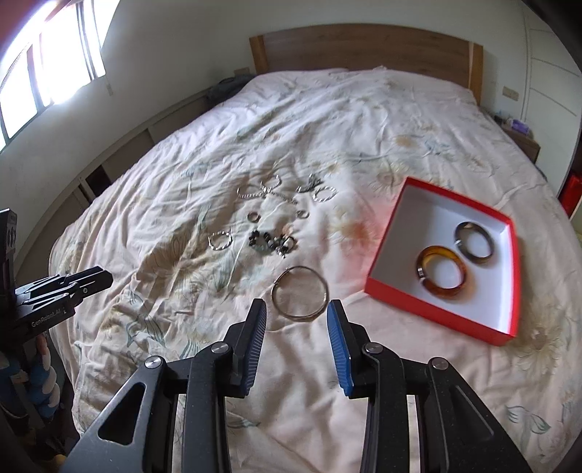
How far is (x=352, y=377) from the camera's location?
0.063 metres

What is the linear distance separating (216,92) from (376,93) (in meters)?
1.427

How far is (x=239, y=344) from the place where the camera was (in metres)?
0.078

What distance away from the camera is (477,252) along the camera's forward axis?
0.835ft

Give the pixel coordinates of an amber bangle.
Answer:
(441, 267)

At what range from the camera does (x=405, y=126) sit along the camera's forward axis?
559 millimetres

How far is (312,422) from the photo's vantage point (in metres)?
0.174

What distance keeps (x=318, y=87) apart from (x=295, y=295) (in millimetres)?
1192

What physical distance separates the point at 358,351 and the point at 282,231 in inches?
11.22

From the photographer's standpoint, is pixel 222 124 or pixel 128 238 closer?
pixel 128 238

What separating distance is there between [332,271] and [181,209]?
327 mm

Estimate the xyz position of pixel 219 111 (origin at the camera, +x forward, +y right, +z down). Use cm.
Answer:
(101.7, -42.1, -74.9)

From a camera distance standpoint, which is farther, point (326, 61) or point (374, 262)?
point (326, 61)

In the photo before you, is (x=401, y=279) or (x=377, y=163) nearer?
(x=401, y=279)

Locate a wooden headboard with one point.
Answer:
(364, 47)

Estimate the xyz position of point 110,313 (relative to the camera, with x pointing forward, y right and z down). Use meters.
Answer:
(0.246, -0.287, 0.101)

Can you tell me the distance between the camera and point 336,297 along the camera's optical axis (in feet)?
0.873

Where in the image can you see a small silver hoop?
(219,239)

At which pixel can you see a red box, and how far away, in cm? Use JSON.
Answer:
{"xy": [386, 288], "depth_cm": 22.4}

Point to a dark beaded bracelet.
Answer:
[271, 243]

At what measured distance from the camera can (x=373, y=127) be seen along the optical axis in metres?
0.560

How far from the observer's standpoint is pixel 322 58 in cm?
127.1

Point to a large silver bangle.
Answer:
(300, 293)
